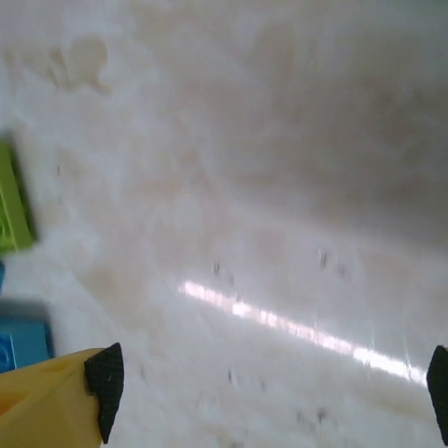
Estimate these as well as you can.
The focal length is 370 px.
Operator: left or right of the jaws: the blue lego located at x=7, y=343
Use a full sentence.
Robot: Horizontally, the blue lego located at x=7, y=343 is offset from the gripper to the left.
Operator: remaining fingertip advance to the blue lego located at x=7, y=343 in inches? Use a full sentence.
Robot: Moving straight along its axis, the tool tip reaches the level of the blue lego located at x=7, y=343 after 3.5 in.
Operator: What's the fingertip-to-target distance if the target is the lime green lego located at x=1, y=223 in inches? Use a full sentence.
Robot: Measured from the fingertips, the lime green lego located at x=1, y=223 is 7.8 in away.
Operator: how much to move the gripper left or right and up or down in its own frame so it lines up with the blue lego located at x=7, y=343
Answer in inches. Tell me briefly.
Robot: Go 5.9 in left and 3.0 in down.
